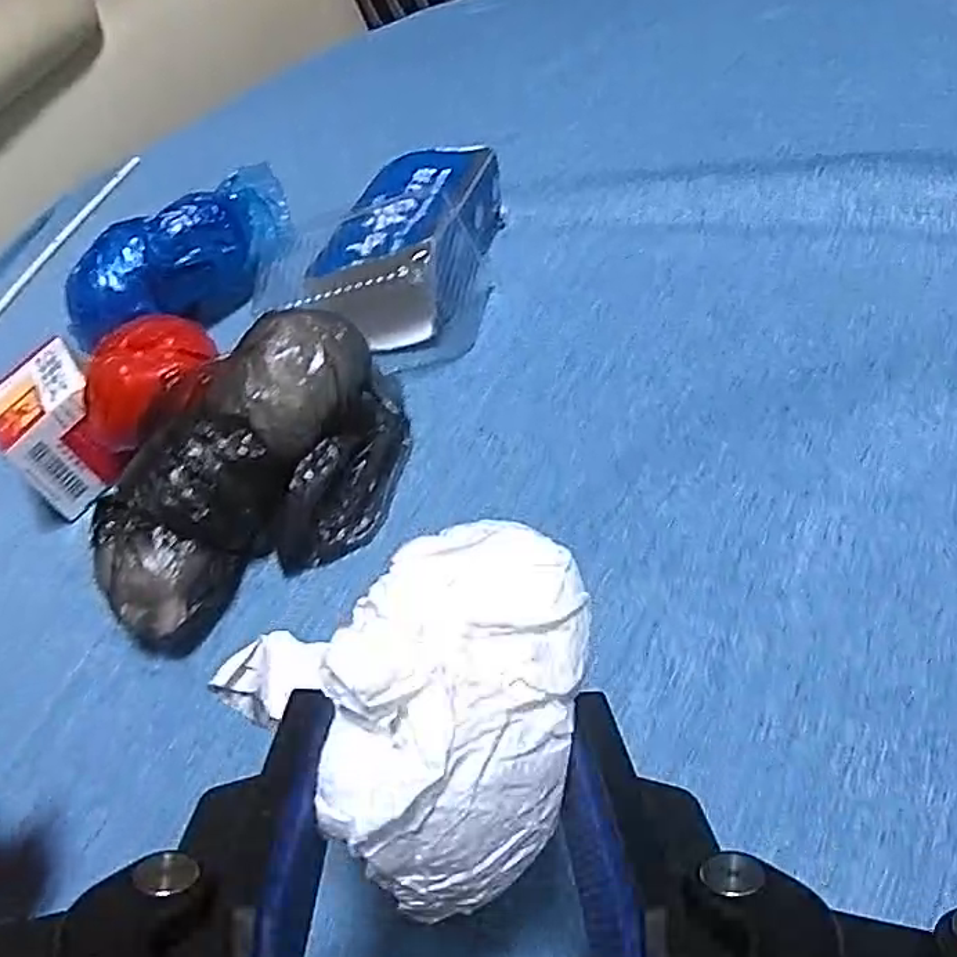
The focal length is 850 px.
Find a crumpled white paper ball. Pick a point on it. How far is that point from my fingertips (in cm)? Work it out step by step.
Where the fingertips would meet: at (442, 721), depth ≈ 12.9 cm
Crumpled white paper ball: at (466, 718), depth ≈ 10.4 cm
Forward = object depth - fingertip depth = 10.4 - 12.9 = -2.5 cm
Right of the fingertips ≈ 0.3 cm
Down from the fingertips ≈ -0.8 cm
Straight-line distance = √(forward² + right² + down²) = √((-2.5)² + 0.3² + (-0.8)²) = 2.6 cm
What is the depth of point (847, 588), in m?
0.18
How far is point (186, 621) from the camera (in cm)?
26.8
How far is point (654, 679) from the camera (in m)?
0.19
